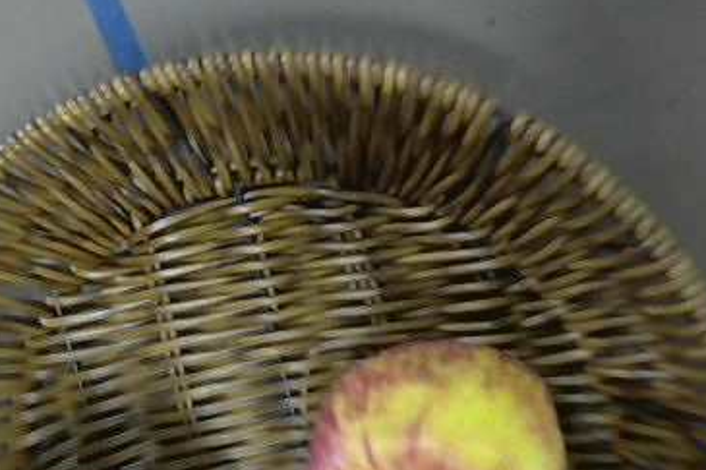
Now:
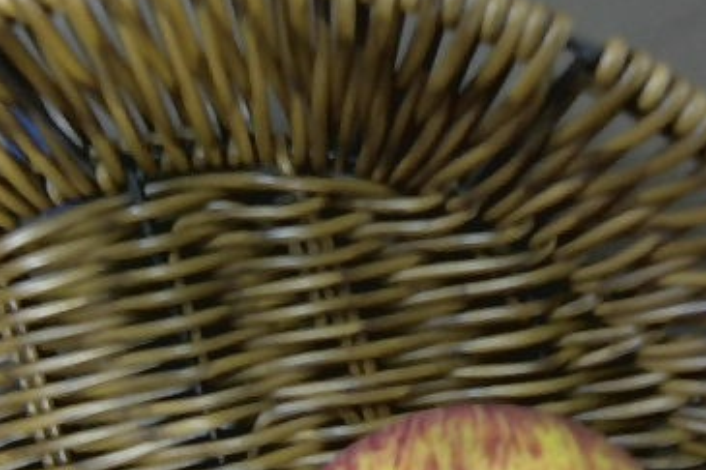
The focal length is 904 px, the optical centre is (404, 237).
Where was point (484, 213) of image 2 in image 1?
[460, 219]
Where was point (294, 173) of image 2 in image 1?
[339, 187]
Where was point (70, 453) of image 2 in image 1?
[186, 368]
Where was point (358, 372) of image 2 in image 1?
[376, 322]
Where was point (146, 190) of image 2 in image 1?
[245, 195]
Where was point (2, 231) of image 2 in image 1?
[154, 217]
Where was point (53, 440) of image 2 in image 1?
[175, 358]
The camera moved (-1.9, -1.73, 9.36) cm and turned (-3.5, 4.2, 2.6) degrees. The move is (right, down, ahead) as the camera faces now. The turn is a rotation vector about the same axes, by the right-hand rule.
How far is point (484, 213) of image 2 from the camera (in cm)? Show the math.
In image 1: (460, 219)
Lens distortion: small
With the camera's turn undone = (460, 219) rotated by (3.5, -4.2, -2.6) degrees = (392, 163)
Shift in x = 392 − 484 = -92 px
Pixels from centre = 392 − 404 = -12 px
Depth = (focal length × move right − pixels from centre × move ahead) / shift = (904 × (-1.9) − (-12) × 9.36) / (-92) = (-1717.6 − (-112.32)) / (-92) = -1605.28 / (-92) = 17.4 cm
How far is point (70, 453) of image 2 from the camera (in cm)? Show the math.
In image 1: (186, 368)
Lens distortion: small
With the camera's turn undone = (186, 368) rotated by (3.5, -4.2, -2.6) degrees = (121, 325)
Shift in y = 325 − 453 = -128 px
Pixels from centre = 325 − 237 = 88 px
Depth = (focal length × move down − pixels from centre × move ahead) / shift = (904 × (-1.73) − 88 × 9.36) / (-128) = (-1563.92 − 823.68) / (-128) = -2387.6 / (-128) = 18.7 cm
